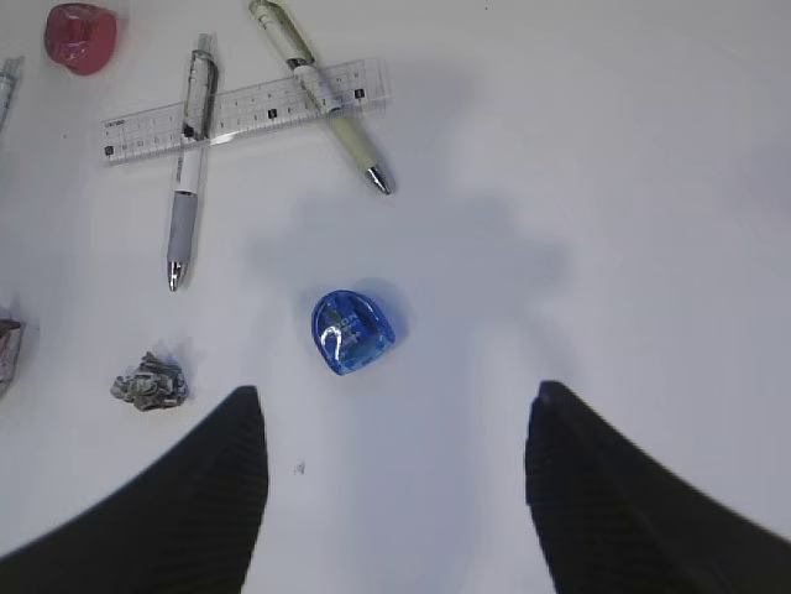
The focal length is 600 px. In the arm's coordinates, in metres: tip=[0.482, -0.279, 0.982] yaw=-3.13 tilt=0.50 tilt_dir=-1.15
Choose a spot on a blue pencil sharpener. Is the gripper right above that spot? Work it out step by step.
Blue pencil sharpener: pixel (352, 333)
Spot straight below the gripper: (464, 331)
Offset right in the picture ≈ -0.055 m
Offset up in the picture ≈ 0.000 m
Picture right, in the arm's axes = (cos(yaw), sin(yaw)) = (cos(-3.13), sin(-3.13)) = (-1.000, -0.012)
Picture up, in the arm's axes = (-sin(yaw), cos(yaw)) = (0.012, -1.000)
Move = offset right × picture right + offset up × picture up = -0.055 × (-1.000, -0.012) + 0.000 × (0.012, -1.000) = (0.055, 0.001) m
New position = tip + move = (0.482, -0.279) + (0.055, 0.001) = (0.537, -0.278) m
Length of the move = √(0.055² + 0.001²) = 0.055 m
Lined up (within 0.02 m)? 0.055 ≥ 0.02, so no
